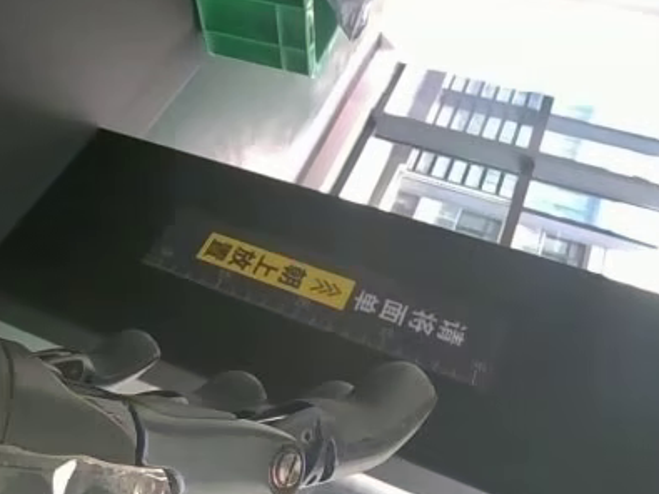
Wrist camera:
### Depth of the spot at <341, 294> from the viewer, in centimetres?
The depth is 40.2 centimetres.

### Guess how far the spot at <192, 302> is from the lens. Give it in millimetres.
The spot at <192, 302> sits about 397 millimetres away.

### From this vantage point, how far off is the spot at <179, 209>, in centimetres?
Looks like 43.7 centimetres.

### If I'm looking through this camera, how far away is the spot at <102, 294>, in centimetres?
The camera is 39.9 centimetres from the spot at <102, 294>.

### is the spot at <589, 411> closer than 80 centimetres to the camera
yep

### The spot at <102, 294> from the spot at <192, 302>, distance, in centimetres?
5.3 centimetres or so.

